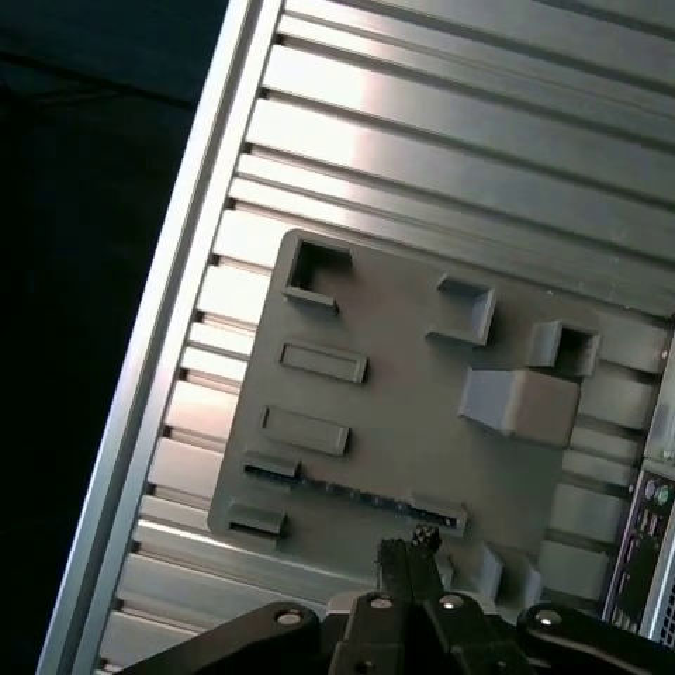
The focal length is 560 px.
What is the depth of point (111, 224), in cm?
118.8
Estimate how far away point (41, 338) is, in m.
1.18
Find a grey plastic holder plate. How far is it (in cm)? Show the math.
Pixel: (350, 450)
Endpoints: (244, 377), (561, 461)
Apparent size = √((561 - 244)² + (461 - 377)²) = 328 px
True size ≈ 21.7 cm
Depth = focal length · true size / apparent size = 560 · 21.7 / 328 = 37.0 cm
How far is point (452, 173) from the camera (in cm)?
38.0
